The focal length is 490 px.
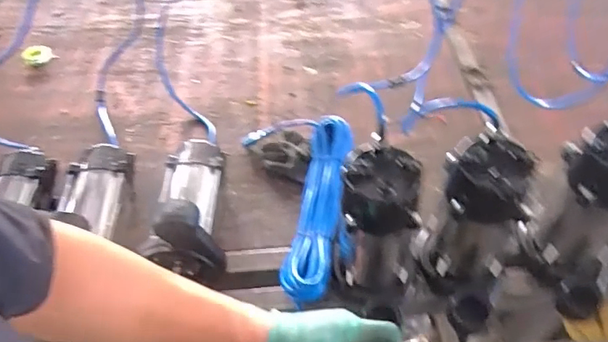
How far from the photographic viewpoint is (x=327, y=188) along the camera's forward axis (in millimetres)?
773

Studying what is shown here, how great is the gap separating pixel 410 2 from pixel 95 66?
2.385 ft

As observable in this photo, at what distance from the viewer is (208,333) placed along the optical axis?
466 millimetres

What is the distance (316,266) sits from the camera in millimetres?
664

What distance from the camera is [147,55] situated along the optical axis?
1.088 meters

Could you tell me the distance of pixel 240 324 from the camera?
462 mm

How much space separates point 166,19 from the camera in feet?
3.837

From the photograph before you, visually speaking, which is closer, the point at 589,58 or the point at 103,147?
the point at 103,147

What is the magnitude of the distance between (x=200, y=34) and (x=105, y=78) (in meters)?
0.233

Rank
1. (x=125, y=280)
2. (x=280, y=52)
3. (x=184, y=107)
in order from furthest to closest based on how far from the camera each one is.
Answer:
(x=280, y=52) → (x=184, y=107) → (x=125, y=280)

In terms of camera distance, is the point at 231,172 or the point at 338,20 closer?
the point at 231,172

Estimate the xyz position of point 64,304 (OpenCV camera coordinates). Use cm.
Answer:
(-20.3, 11.3, 41.8)

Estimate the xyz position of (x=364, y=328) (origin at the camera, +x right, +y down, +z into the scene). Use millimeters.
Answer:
(58, 152, 476)

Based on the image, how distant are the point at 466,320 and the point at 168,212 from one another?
39.5 centimetres

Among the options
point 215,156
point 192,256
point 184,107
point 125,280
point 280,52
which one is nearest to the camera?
point 125,280

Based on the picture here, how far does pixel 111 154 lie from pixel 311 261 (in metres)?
0.367

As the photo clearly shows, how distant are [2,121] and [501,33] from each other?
1043 millimetres

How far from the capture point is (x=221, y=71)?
1.034 metres

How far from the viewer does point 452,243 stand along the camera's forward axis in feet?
2.184

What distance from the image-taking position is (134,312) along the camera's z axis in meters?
0.444

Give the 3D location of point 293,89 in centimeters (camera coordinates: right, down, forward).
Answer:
(-2.2, -16.7, 100.6)

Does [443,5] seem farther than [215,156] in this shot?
Yes

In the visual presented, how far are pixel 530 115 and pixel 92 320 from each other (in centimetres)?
77.5
